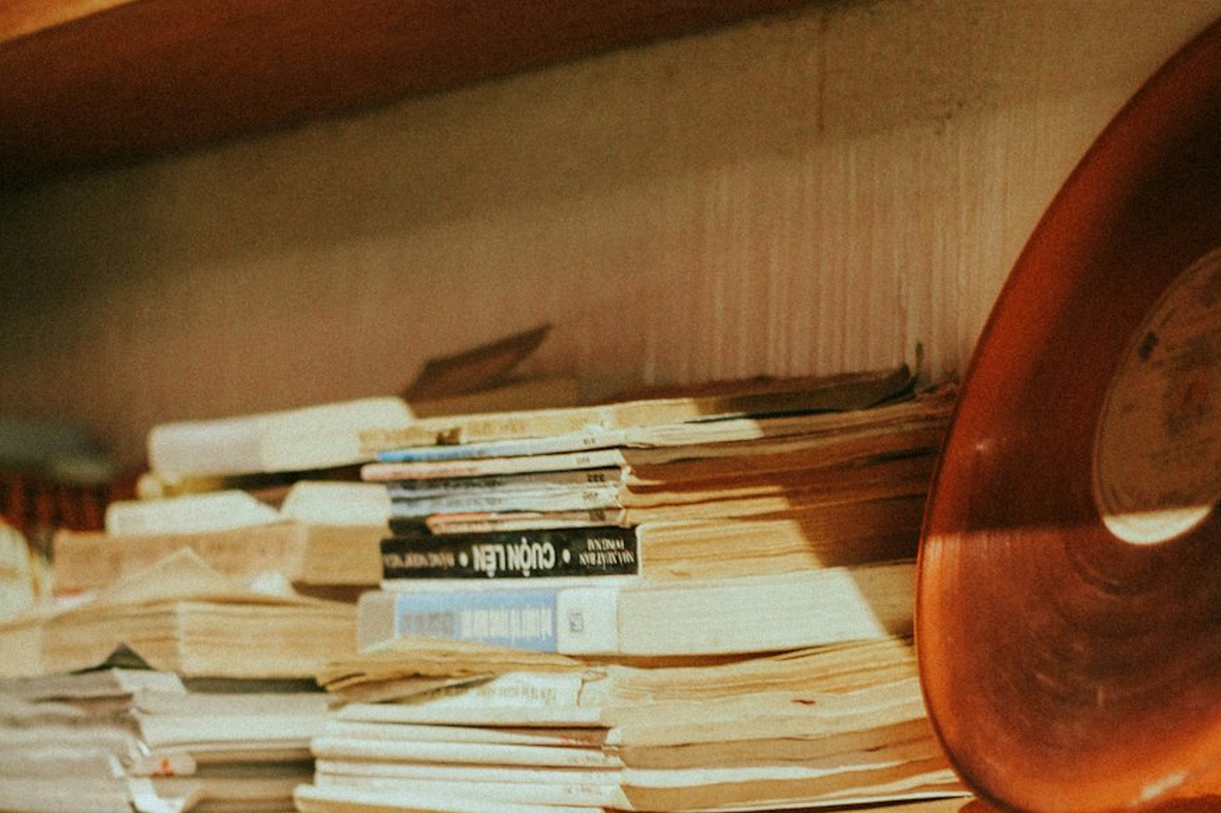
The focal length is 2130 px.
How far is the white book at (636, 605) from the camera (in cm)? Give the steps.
Edges: (359, 633), (914, 605)
Physical size ≈ 28.0 cm
Apparent size = √((914 − 359)² + (633 − 605)²) = 556 px
Distance = focal length × physical size / apparent size = 2130 × 28.0 / 556 = 107.3 cm
